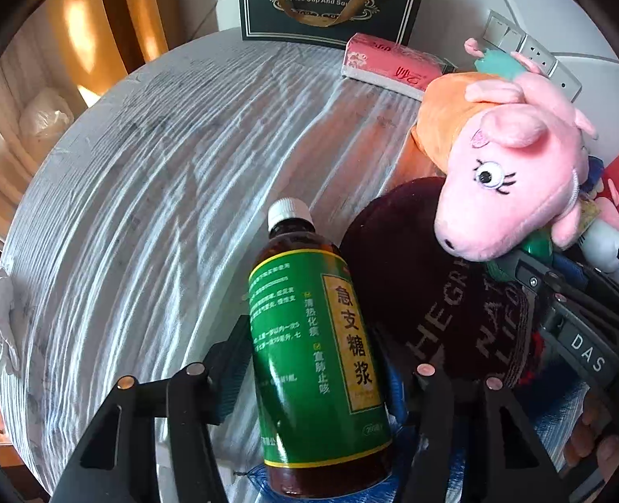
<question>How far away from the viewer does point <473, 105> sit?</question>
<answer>Roughly 4.6 in from the viewpoint.</answer>
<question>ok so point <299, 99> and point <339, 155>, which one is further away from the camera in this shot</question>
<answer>Point <299, 99>, it's more distant.</answer>
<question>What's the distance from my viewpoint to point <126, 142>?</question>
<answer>Estimated at 7.8 in.</answer>
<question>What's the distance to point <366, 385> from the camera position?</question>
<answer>Roughly 3.1 in from the viewpoint.</answer>
